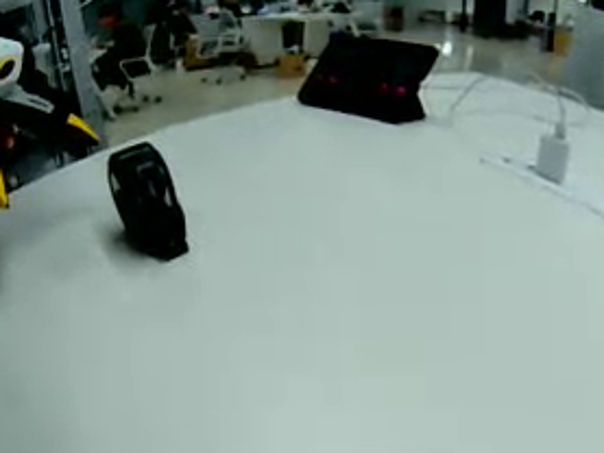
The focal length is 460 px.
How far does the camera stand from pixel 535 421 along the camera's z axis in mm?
205

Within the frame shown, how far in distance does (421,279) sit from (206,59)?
16.528 ft

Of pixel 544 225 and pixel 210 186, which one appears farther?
pixel 210 186

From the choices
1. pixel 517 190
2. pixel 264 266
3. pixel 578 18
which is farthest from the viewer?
pixel 578 18

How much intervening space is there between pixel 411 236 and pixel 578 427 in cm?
20.2

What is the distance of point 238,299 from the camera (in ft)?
1.02

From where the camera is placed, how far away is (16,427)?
227 mm

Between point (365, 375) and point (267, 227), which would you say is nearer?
point (365, 375)

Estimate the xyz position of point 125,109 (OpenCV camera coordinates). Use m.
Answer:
(-1.506, -1.070, 3.737)

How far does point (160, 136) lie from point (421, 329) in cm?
55.4

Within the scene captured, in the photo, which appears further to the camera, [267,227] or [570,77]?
[570,77]

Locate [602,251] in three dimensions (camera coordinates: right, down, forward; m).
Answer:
(0.257, 0.008, 0.339)

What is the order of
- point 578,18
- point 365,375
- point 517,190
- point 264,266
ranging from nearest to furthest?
point 365,375 → point 264,266 → point 517,190 → point 578,18

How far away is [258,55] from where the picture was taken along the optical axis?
14.609ft

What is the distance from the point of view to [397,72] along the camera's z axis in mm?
686

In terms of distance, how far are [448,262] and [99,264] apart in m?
0.28

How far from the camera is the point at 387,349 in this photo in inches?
10.25

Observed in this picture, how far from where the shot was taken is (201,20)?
15.933ft

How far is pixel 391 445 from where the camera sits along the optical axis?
20.2 cm

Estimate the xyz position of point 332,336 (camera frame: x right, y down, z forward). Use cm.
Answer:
(1.8, 6.6, 27.3)

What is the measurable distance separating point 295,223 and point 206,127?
0.36m

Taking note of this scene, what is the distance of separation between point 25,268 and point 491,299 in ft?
1.33

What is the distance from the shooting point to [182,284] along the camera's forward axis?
0.33m
